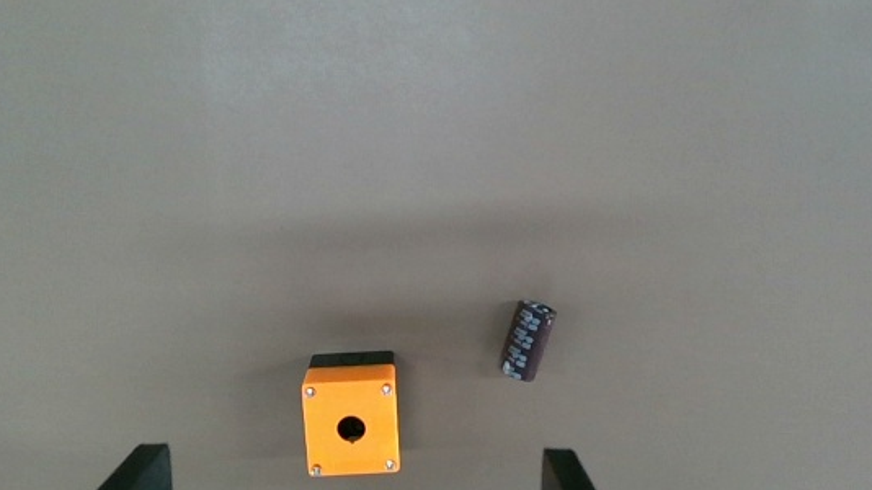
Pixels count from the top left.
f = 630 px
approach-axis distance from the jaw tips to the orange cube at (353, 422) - 331 mm
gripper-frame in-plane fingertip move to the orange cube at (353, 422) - left 27 mm / down 130 mm
